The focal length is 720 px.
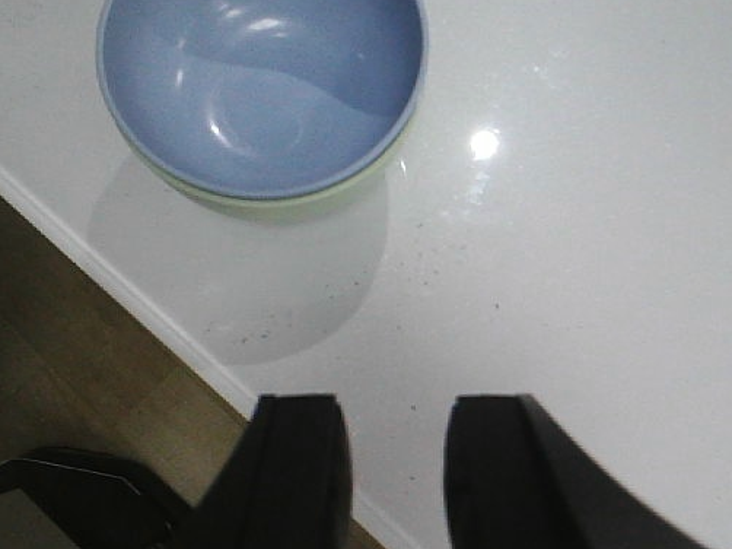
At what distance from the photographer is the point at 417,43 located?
0.30m

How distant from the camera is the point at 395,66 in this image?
32.0cm

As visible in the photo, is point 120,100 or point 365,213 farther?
point 365,213

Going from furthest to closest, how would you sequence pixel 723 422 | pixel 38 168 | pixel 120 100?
pixel 38 168, pixel 723 422, pixel 120 100

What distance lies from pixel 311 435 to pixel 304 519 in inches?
0.60

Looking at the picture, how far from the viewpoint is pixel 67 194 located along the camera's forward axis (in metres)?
0.35

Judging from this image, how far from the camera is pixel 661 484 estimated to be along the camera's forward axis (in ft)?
1.00

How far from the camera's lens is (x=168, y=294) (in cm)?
33.1

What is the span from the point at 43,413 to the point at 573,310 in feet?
2.95

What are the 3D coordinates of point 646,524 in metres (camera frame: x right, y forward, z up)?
(0.031, 0.079, -0.027)

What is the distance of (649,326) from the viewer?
1.084 ft

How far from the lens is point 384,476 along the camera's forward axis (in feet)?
1.00

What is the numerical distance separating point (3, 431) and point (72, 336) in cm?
15.3

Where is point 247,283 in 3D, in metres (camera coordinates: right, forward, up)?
(-0.055, 0.334, -0.004)

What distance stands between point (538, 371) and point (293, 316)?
0.371 feet

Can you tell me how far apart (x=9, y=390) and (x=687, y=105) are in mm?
974

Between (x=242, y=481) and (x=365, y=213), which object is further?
(x=365, y=213)

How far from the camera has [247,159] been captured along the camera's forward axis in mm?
341

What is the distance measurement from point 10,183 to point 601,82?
30.3cm

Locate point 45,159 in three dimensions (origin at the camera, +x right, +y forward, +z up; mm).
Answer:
(-156, 355, 56)

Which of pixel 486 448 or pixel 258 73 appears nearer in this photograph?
pixel 486 448

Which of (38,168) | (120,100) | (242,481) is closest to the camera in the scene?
(242,481)

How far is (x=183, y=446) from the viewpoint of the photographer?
101.1 centimetres
